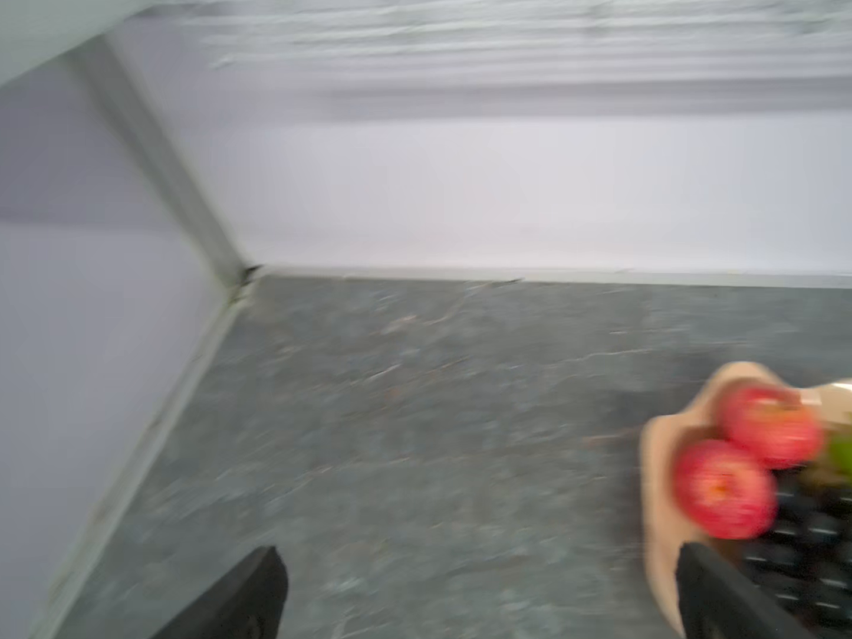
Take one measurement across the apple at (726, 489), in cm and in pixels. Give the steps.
Actual size ≈ 5.6 cm
Edges: (697, 523), (754, 457)
Size in the image = √((754 - 697)² + (523 - 457)²) = 87 px
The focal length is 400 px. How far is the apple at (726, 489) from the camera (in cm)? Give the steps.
Distance = focal length · actual size / size in the image = 400 · 5.6 / 87 = 25.7 cm
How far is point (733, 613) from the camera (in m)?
0.074
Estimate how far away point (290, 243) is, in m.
0.521
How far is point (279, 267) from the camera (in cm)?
53.3
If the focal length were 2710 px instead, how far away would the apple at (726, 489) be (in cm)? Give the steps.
Distance = focal length · actual size / size in the image = 2710 · 5.6 / 87 = 174.4 cm
